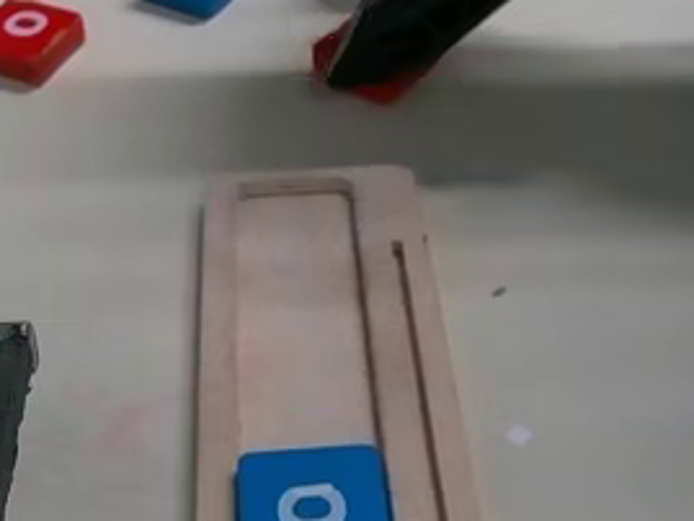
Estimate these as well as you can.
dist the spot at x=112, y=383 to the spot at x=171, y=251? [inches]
Approximately 1.8in.
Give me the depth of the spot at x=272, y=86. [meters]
Approximately 0.335m.
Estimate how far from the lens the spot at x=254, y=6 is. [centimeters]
Approximately 37.1cm.
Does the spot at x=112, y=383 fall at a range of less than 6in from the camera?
No.
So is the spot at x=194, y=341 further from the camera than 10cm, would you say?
Yes.
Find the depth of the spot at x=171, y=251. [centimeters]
Approximately 27.7cm.
